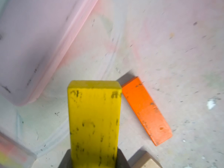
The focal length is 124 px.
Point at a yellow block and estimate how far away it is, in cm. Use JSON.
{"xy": [94, 124], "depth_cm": 7.2}
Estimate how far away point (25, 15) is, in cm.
14.5
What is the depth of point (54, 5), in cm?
14.2
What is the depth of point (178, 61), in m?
0.17
